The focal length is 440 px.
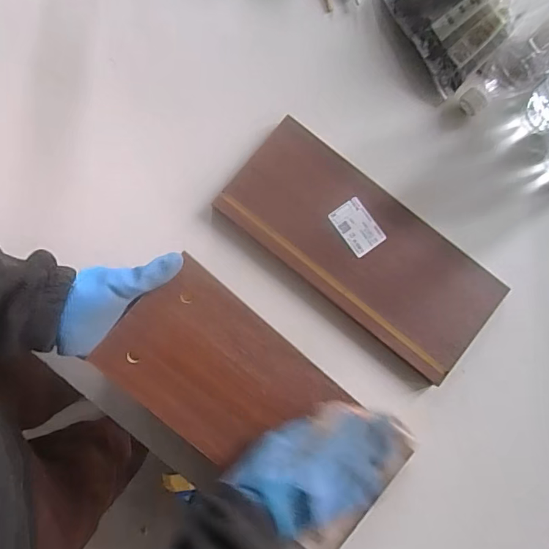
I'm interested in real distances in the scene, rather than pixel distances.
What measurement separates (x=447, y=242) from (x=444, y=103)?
180 millimetres

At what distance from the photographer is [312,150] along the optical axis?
50.5 cm

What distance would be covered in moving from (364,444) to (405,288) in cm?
17.4

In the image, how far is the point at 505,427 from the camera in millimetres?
683

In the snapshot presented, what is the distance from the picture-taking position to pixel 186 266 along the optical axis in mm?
432

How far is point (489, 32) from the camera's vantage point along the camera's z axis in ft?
1.652

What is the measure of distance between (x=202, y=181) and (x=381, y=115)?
23.3 centimetres

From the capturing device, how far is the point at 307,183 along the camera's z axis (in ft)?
1.650

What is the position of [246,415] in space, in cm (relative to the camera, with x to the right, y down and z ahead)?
(-2.8, 14.0, 44.0)

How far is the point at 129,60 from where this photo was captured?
542mm

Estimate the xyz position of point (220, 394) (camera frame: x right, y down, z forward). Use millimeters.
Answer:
(-54, 119, 439)

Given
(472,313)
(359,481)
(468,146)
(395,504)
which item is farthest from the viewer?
(395,504)

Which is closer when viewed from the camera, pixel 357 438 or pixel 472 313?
pixel 357 438

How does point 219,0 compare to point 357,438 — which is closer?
point 357,438

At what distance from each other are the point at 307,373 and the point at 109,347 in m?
0.195

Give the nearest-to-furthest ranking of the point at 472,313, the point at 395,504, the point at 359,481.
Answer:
the point at 359,481 → the point at 472,313 → the point at 395,504

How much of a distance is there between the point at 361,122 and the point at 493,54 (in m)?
0.176

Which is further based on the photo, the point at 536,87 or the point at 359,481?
the point at 536,87

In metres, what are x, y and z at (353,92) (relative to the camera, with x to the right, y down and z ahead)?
(0.096, -0.223, 0.542)

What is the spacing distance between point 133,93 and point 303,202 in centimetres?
25.0

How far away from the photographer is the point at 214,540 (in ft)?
1.182

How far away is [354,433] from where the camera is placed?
0.441 metres

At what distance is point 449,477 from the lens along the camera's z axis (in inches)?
26.50
